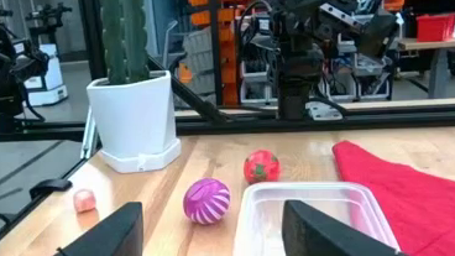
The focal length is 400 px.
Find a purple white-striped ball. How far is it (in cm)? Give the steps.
Location: (205, 200)
Edge pixels: (190, 218), (224, 184)
Apparent size = sqrt((224 - 190)^2 + (218 - 184)^2) = 48 px
Actual size ≈ 5.4 cm
Depth = focal length * actual size / apparent size = 400 * 5.4 / 48 = 45.0 cm
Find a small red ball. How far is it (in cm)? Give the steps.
Location: (261, 165)
Edge pixels: (244, 168), (280, 163)
Apparent size = sqrt((280 - 244)^2 + (168 - 163)^2) = 36 px
Actual size ≈ 4.6 cm
Depth = focal length * actual size / apparent size = 400 * 4.6 / 36 = 51.1 cm
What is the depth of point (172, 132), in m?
0.661
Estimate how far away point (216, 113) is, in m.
0.760
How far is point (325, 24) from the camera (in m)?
0.564
